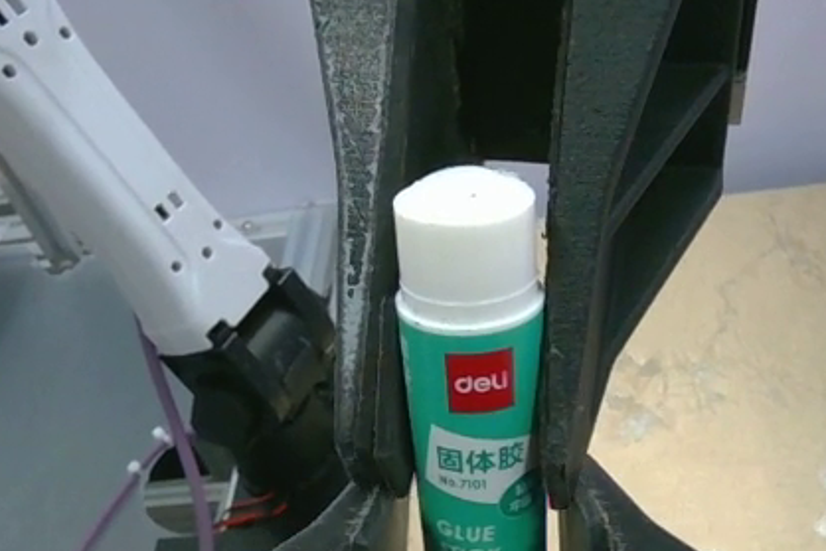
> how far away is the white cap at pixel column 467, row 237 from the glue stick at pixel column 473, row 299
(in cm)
About 0.8 cm.
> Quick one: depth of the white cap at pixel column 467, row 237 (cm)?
Depth: 10.0 cm.
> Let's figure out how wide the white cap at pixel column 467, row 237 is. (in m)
It's about 0.017 m across.
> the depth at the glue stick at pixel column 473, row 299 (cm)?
About 10.5 cm.
